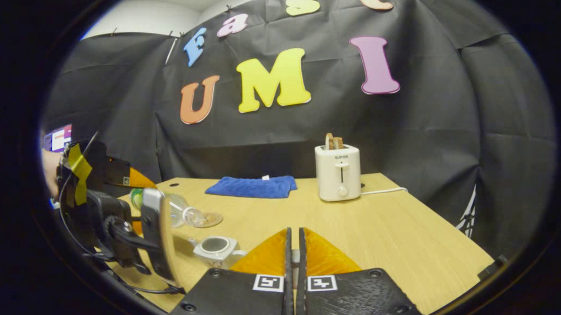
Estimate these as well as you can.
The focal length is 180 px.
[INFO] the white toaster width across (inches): 4.9
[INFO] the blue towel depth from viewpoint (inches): 25.9
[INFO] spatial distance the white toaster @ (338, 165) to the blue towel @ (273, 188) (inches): 11.4
